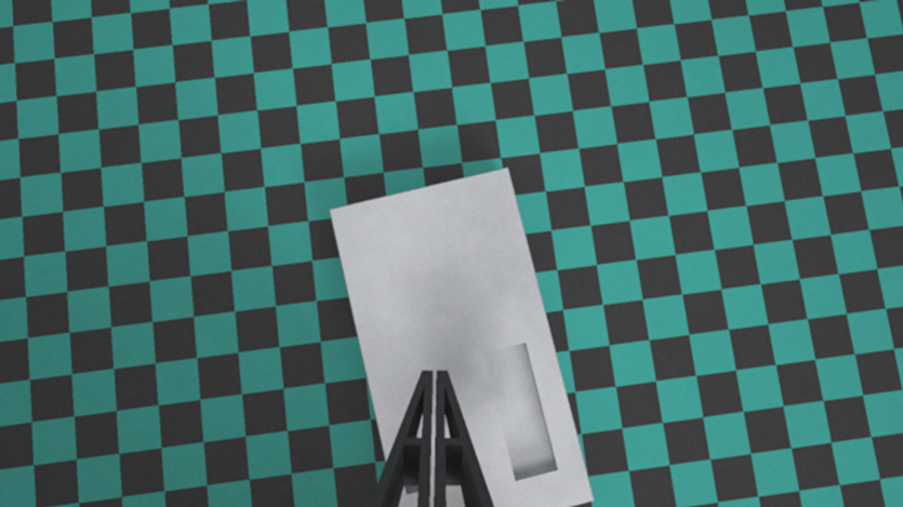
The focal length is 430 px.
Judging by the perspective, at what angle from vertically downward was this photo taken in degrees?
6°
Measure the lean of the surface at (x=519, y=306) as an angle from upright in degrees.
90°
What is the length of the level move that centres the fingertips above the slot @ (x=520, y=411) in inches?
1.8 in
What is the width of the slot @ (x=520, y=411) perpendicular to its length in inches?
0.8 in
